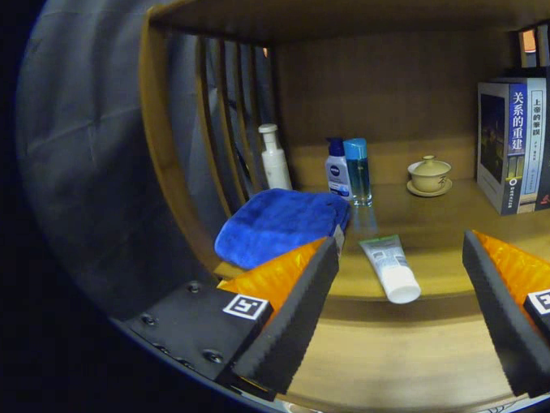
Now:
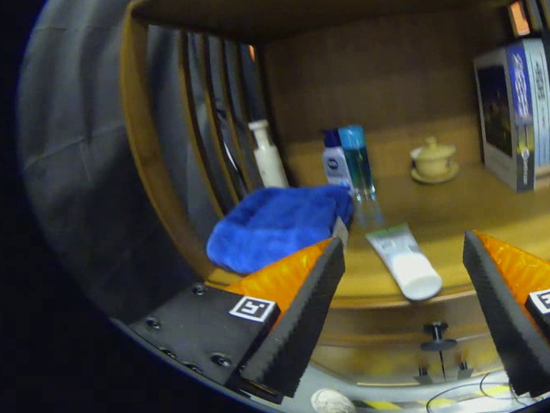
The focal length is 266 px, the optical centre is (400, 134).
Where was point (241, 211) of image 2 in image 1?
[248, 212]
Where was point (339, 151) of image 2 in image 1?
[342, 160]
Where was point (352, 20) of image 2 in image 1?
[366, 33]
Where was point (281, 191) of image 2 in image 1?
[285, 194]
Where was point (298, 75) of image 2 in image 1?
[309, 81]
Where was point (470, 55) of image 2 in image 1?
[475, 78]
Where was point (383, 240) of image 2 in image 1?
[375, 249]
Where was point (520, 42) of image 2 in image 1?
[524, 79]
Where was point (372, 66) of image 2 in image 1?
[381, 79]
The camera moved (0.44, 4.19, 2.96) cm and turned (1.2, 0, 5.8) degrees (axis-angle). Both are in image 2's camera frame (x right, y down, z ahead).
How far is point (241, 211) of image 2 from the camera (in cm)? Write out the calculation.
In image 1: (248, 212)
Lens distortion: too large to triangulate
Estimated depth ≈ 29.7 cm
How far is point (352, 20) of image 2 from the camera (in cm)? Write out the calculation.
In image 1: (366, 33)
Lens distortion: too large to triangulate
Estimated depth ≈ 47.2 cm
